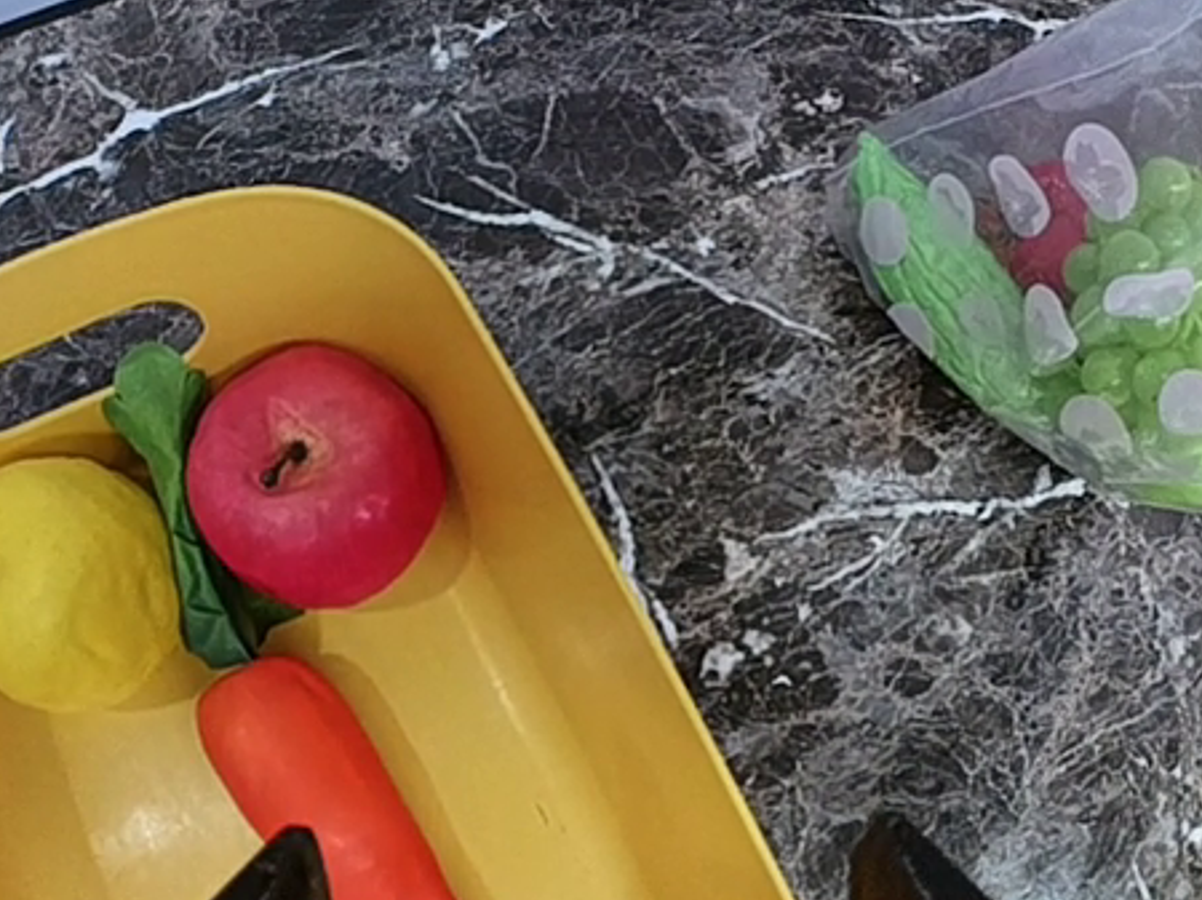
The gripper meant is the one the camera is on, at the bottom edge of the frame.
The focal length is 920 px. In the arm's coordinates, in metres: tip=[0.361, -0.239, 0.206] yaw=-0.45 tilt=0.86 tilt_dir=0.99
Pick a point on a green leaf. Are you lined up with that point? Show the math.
Green leaf: at (158, 393)
Where the gripper would land if lowered straight down: (502, 814)
Gap right in the image: about -0.104 m
Gap up in the image: about 0.112 m
Image right, in the arm's axes = (cos(yaw), sin(yaw)) = (cos(-0.45), sin(-0.45)) = (0.900, -0.435)
Image up, in the arm's axes = (-sin(yaw), cos(yaw)) = (0.435, 0.900)
Move = gap right * image right + gap up * image up = -0.104 * (0.900, -0.435) + 0.112 * (0.435, 0.900) = (-0.045, 0.146) m
Goal = tip + move = (0.361, -0.239) + (-0.045, 0.146) = (0.316, -0.093) m
Length of the move = sqrt((-0.045)^2 + 0.146^2) = 0.153 m
Lined up (within 0.02 m)? 0.153 >= 0.02, so no
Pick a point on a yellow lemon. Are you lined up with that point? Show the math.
Yellow lemon: at (52, 564)
Where the gripper would land if lowered straight down: (502, 814)
Gap right in the image: about -0.123 m
Gap up in the image: about 0.057 m
Image right, in the arm's axes = (cos(yaw), sin(yaw)) = (cos(-0.45), sin(-0.45)) = (0.900, -0.435)
Image up, in the arm's axes = (-sin(yaw), cos(yaw)) = (0.435, 0.900)
Move = gap right * image right + gap up * image up = -0.123 * (0.900, -0.435) + 0.057 * (0.435, 0.900) = (-0.086, 0.105) m
Goal = tip + move = (0.361, -0.239) + (-0.086, 0.105) = (0.275, -0.134) m
Length of the move = sqrt((-0.086)^2 + 0.105^2) = 0.136 m
Lined up (within 0.02 m)? 0.136 >= 0.02, so no
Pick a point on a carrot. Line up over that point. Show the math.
Carrot: at (295, 759)
Where the gripper would land if lowered straight down: (502, 814)
Gap right in the image: about -0.059 m
Gap up in the image: about 0.014 m
Image right, in the arm's axes = (cos(yaw), sin(yaw)) = (cos(-0.45), sin(-0.45)) = (0.900, -0.435)
Image up, in the arm's axes = (-sin(yaw), cos(yaw)) = (0.435, 0.900)
Move = gap right * image right + gap up * image up = -0.059 * (0.900, -0.435) + 0.014 * (0.435, 0.900) = (-0.047, 0.038) m
Goal = tip + move = (0.361, -0.239) + (-0.047, 0.038) = (0.314, -0.201) m
Length of the move = sqrt((-0.047)^2 + 0.038^2) = 0.060 m
Already lined up (within 0.02 m)? 0.060 >= 0.02, so no
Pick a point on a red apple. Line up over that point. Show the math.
Red apple: at (313, 466)
Where the gripper would land if lowered straight down: (502, 814)
Gap right in the image: about -0.055 m
Gap up in the image: about 0.091 m
Image right, in the arm's axes = (cos(yaw), sin(yaw)) = (cos(-0.45), sin(-0.45)) = (0.900, -0.435)
Image up, in the arm's axes = (-sin(yaw), cos(yaw)) = (0.435, 0.900)
Move = gap right * image right + gap up * image up = -0.055 * (0.900, -0.435) + 0.091 * (0.435, 0.900) = (-0.010, 0.106) m
Goal = tip + move = (0.361, -0.239) + (-0.010, 0.106) = (0.351, -0.133) m
Length of the move = sqrt((-0.010)^2 + 0.106^2) = 0.106 m
Already lined up (within 0.02 m)? 0.106 >= 0.02, so no
